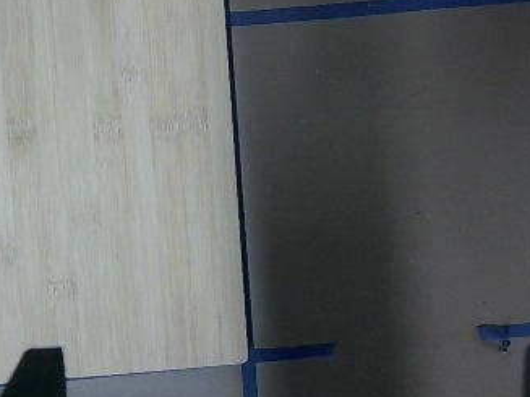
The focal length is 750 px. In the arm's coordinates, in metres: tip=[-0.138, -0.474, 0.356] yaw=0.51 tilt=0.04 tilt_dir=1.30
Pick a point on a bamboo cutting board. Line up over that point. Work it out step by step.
Bamboo cutting board: at (46, 127)
Going straight down, the gripper lands at: (234, 141)
Error right in the image ≈ -0.127 m
Error up in the image ≈ 0.011 m
Image right, in the arm's axes = (cos(yaw), sin(yaw)) = (cos(0.51), sin(0.51)) = (0.873, 0.488)
Image up, in the arm's axes = (-sin(yaw), cos(yaw)) = (-0.488, 0.873)
Move = error right × image right + error up × image up = -0.127 × (0.873, 0.488) + 0.011 × (-0.488, 0.873) = (-0.116, -0.052) m
New position = tip + move = (-0.138, -0.474) + (-0.116, -0.052) = (-0.254, -0.526) m
Distance to move = √((-0.116)² + (-0.052)²) = 0.127 m
Lined up before the move (within 0.02 m)? 0.127 ≥ 0.02, so no
